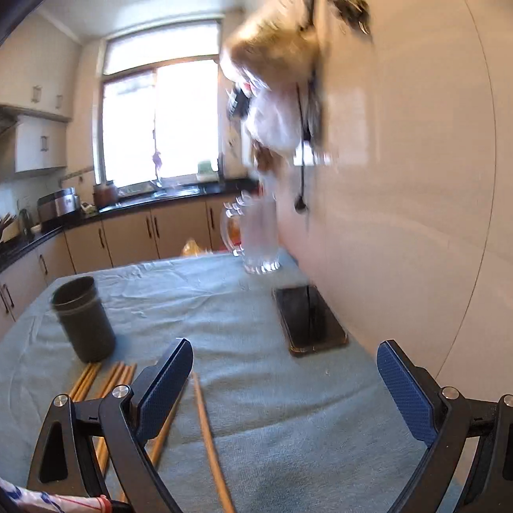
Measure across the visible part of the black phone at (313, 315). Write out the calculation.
Physical size ≈ 7.6 cm
Edge pixels: (282, 325), (331, 310)
Size in the image = sqrt((331 - 282)^2 + (325 - 310)^2) = 51 px
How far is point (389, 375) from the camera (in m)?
0.095
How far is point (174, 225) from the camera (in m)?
1.391
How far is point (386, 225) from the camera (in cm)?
38.3
